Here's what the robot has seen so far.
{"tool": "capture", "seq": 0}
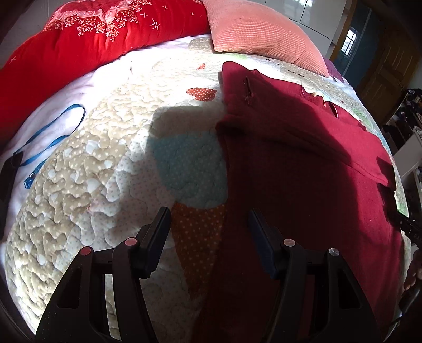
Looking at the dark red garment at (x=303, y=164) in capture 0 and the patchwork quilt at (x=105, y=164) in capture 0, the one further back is the dark red garment.
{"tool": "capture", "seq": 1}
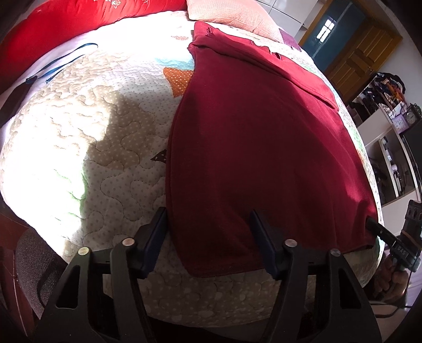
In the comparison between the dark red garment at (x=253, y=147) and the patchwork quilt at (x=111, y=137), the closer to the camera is the patchwork quilt.
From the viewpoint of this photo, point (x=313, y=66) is 52 cm away.
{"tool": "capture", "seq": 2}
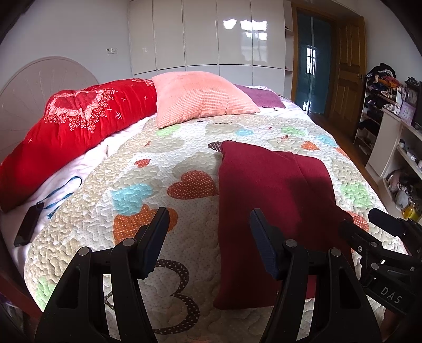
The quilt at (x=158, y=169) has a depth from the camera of 37 cm.
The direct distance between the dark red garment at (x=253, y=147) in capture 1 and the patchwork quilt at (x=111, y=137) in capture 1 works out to 14 cm.
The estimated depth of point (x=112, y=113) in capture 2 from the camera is 51 cm.
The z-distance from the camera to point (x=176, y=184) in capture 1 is 12 cm.
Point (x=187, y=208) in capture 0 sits 13 cm from the camera.
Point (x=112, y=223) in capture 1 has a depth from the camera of 10 cm.
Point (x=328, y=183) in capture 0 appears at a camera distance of 15 cm.
